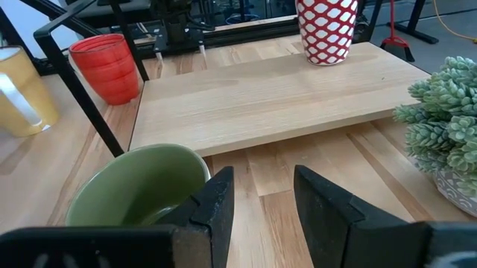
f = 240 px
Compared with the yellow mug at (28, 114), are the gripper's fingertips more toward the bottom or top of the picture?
bottom
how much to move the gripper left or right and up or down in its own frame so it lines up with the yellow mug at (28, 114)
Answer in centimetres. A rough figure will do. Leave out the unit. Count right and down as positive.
-33, 4
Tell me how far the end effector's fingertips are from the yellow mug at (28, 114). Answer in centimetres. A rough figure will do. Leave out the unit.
41
